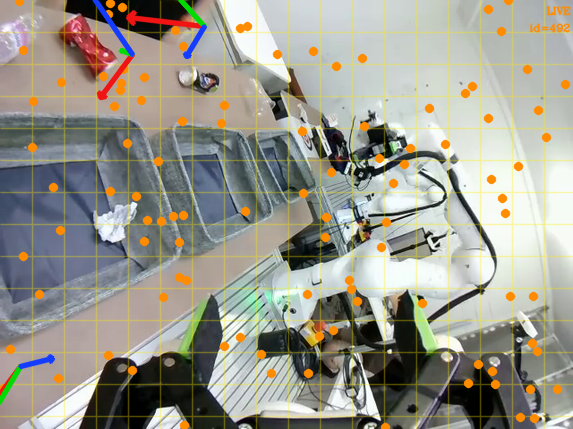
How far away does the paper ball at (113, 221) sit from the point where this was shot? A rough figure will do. ~42 centimeters
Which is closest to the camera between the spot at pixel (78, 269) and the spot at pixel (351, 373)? the spot at pixel (78, 269)
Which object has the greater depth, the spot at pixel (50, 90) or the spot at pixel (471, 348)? the spot at pixel (471, 348)
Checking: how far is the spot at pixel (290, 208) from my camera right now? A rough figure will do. ~108 centimeters
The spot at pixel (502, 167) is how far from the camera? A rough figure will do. ~295 centimeters
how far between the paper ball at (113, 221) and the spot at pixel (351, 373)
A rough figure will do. ~108 centimeters
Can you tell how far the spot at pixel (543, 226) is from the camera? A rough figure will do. ~275 centimeters
